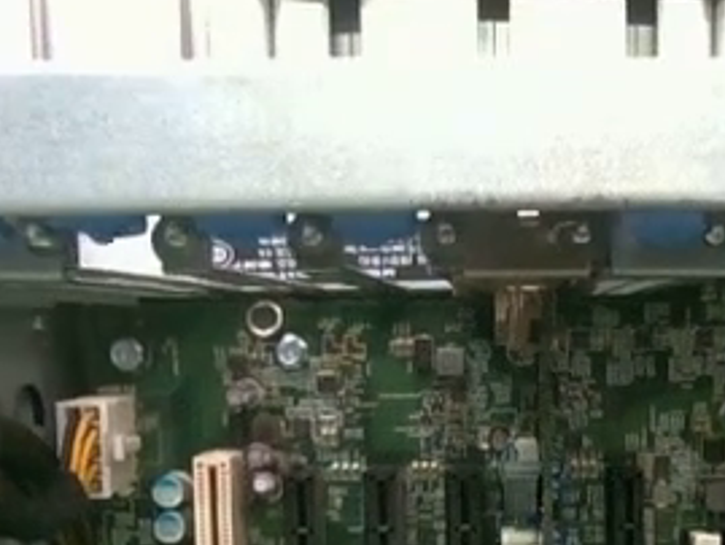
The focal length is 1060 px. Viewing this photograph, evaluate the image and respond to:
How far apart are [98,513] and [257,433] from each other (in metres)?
0.046

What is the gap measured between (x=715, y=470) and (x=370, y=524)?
90 millimetres

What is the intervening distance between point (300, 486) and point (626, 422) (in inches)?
3.33

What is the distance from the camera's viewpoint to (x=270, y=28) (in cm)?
30.2

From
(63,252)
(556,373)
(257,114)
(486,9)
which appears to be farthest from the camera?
(486,9)

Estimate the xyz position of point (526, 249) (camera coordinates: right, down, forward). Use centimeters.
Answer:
(2.5, -0.3, 16.1)

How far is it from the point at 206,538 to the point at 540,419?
0.088 metres

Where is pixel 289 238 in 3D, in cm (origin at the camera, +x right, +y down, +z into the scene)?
(-1.0, -0.5, 16.4)

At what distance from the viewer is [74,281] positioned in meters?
0.192

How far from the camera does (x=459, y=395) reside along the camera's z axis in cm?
26.9

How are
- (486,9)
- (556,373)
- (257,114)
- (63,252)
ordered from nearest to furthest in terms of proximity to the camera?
(257,114) → (63,252) → (556,373) → (486,9)

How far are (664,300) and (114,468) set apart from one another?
0.141 meters

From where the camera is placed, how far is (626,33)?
0.289 meters

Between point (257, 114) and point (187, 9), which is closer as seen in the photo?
point (257, 114)

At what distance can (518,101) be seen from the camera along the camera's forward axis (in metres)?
0.121

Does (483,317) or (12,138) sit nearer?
(12,138)

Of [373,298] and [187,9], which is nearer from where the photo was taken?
[373,298]

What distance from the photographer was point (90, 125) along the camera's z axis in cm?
12.7

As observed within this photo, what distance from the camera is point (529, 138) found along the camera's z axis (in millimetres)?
121

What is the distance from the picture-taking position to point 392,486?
27.0 cm

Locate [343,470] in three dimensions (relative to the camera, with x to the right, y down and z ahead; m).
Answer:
(-0.005, 0.051, 0.272)

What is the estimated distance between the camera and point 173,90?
0.126 metres

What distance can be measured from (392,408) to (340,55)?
9.6cm
